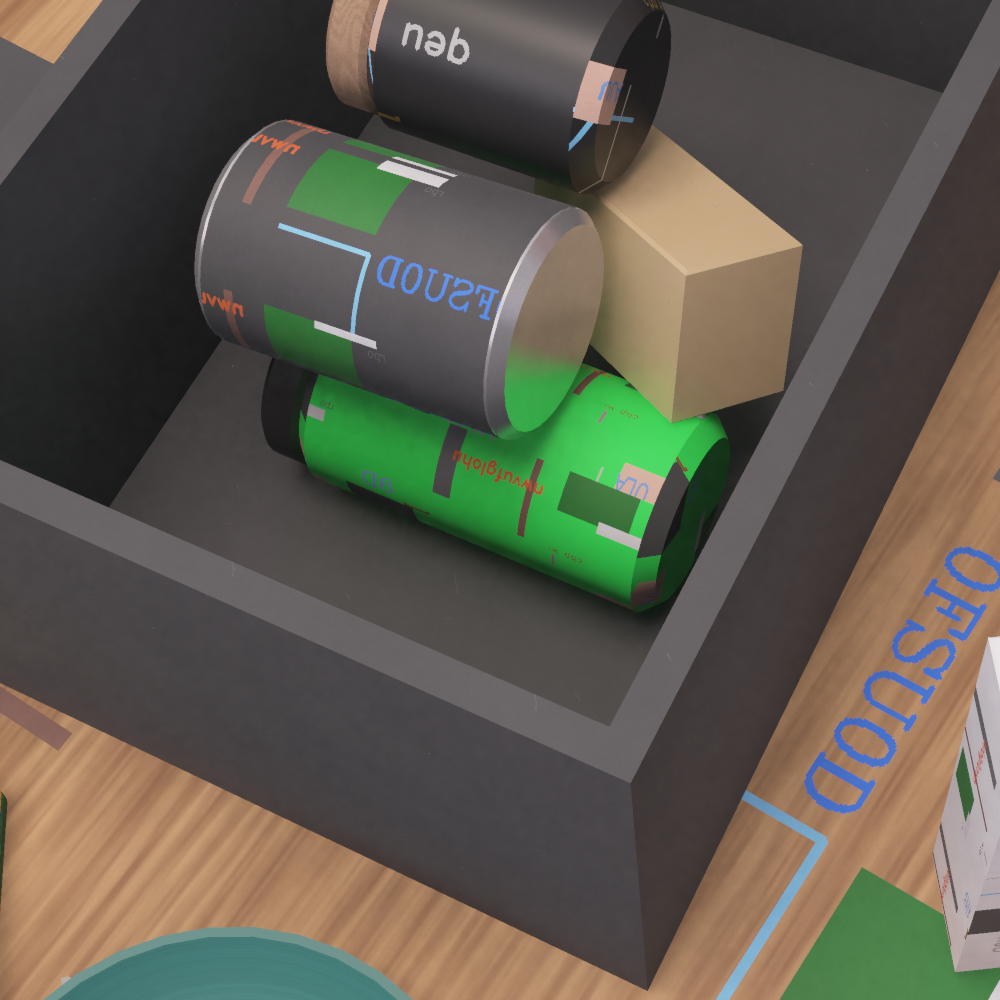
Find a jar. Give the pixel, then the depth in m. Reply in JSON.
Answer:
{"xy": [531, 493], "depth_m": 0.687}

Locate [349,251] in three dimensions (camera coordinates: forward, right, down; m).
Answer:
(0.638, -0.045, -0.074)

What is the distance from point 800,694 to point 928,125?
20.0 cm

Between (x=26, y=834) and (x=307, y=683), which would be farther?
(x=26, y=834)

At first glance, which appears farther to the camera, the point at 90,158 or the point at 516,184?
the point at 516,184

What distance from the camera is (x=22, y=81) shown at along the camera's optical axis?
0.876 metres

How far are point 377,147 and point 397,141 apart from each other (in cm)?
17.5

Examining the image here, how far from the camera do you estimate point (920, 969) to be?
66.3cm

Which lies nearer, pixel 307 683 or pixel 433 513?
pixel 307 683

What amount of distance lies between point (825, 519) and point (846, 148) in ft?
0.759

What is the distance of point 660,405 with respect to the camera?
68.7 cm

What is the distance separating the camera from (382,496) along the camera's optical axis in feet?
2.362

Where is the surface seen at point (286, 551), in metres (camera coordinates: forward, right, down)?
(0.752, -0.075, 0.018)

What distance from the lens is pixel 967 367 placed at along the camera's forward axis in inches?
30.31

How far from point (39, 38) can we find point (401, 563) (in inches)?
11.80

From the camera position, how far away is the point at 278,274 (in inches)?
25.51

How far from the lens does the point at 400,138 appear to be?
2.757 feet

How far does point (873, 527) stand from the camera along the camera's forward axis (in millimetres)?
739
